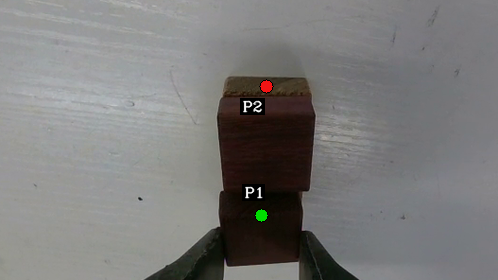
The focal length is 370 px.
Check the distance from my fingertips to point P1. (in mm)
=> Distance is 20 millimeters.
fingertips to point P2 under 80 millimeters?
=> Yes.
